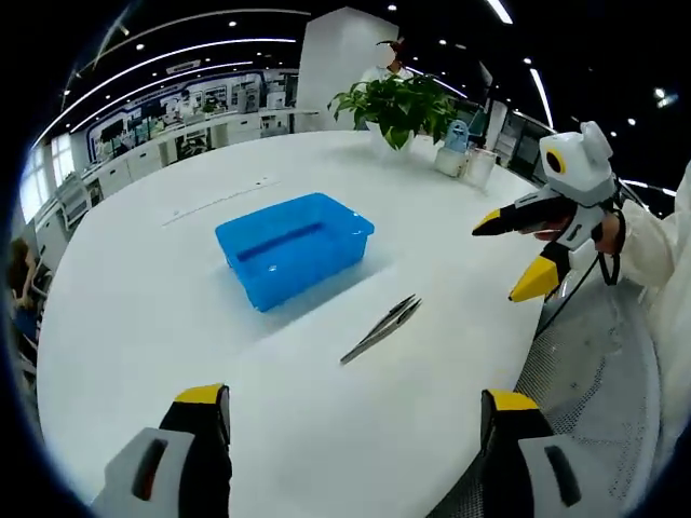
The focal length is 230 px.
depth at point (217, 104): 131.5 in
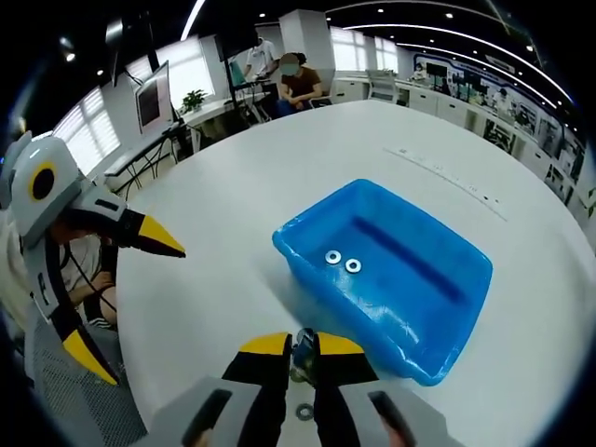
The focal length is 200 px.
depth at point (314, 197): 10.8 in
